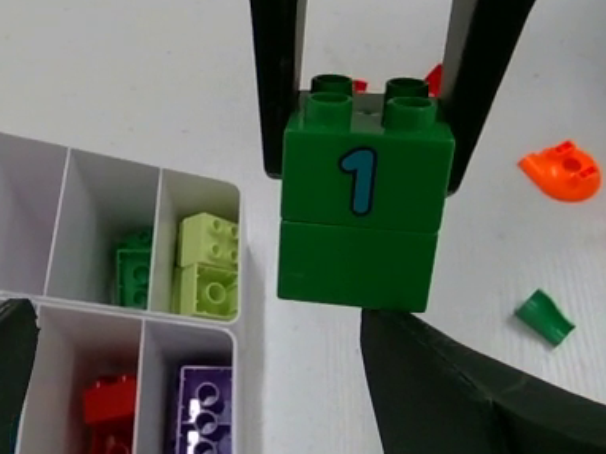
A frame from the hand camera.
Moving rightward in the image from the purple brick at [203, 451], is the gripper heading toward or away from the green brick at [373, 269]?
toward

Suppose a life-size photo of the purple brick at [203, 451] is scaled to the real-world size of the green brick at [373, 269]. Does it get enlarged?
no

Which would use up less space in a suitcase: the purple brick at [203, 451] or the green brick at [373, 269]?
the green brick

If the green brick at [373, 269] were turned to face toward the purple brick at [203, 451], which way would it face in the image, right or left?
left

For the green brick at [373, 269] and the purple brick at [203, 451] to be equally far from the camera by moving only the green brick at [373, 269], should the green brick at [373, 269] go away from the camera or toward the camera?
away from the camera

